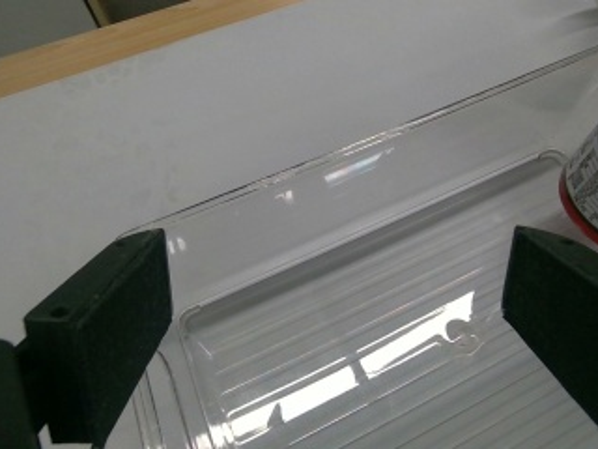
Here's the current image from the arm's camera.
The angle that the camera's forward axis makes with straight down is 33 deg.
